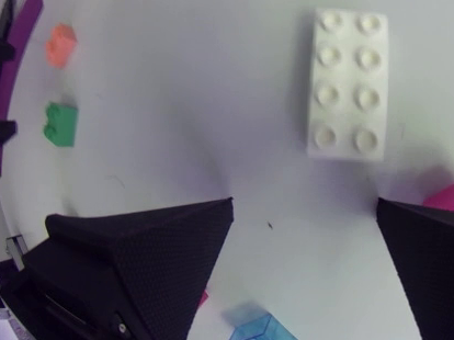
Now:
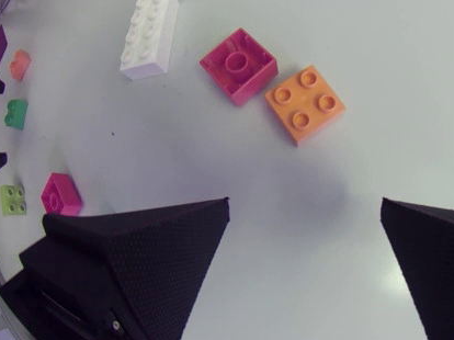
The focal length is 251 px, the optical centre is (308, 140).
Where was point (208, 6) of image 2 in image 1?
[429, 59]
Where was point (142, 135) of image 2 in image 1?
[320, 246]
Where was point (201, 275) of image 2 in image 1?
on the gripper
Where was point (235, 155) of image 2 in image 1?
hidden
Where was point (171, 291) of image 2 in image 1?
on the gripper
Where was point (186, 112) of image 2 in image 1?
hidden
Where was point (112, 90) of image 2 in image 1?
[254, 160]
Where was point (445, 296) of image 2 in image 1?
on the gripper
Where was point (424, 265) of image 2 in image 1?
on the gripper
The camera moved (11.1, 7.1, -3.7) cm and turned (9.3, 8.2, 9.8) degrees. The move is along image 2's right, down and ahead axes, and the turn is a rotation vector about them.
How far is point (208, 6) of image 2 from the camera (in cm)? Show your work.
Match in image 1: (429, 59)
Lens distortion: too large to triangulate
Depth by eye ≈ 15.6 cm
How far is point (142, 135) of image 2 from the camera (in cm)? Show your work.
Match in image 1: (320, 246)
Lens distortion: too large to triangulate
Depth by eye ≈ 13.9 cm
